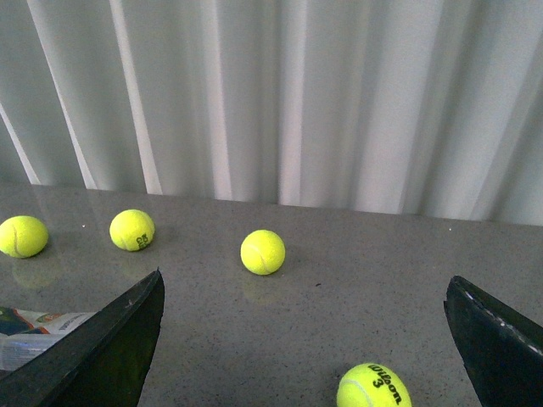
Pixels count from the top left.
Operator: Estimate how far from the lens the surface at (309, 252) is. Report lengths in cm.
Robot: 57.8 centimetres from the camera.
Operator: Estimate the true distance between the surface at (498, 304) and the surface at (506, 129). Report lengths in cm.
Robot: Around 62.7 centimetres, point to point.
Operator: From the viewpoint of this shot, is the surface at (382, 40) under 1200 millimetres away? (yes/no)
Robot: yes
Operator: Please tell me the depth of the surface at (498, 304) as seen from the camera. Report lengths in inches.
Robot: Around 3.3 inches.
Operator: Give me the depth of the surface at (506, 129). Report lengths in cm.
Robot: Roughly 57.9 centimetres from the viewpoint.
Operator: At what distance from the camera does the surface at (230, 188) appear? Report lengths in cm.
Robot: Around 71.7 centimetres.
